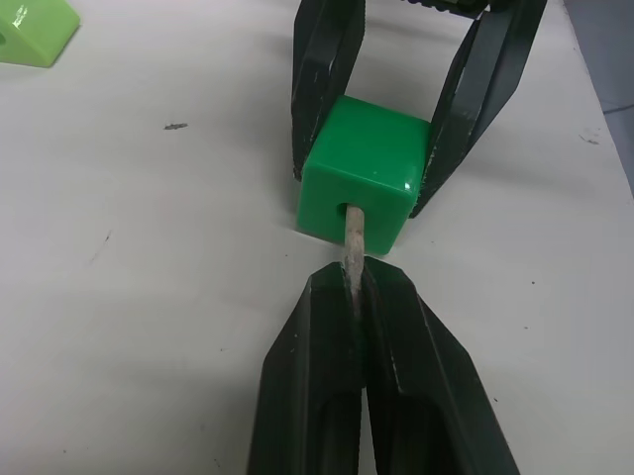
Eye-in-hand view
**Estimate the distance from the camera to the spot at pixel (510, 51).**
approximately 98 millimetres

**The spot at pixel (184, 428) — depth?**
approximately 92 millimetres

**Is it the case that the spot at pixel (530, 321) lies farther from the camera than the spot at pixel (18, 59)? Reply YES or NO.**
NO

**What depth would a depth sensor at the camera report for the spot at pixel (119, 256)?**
approximately 114 millimetres

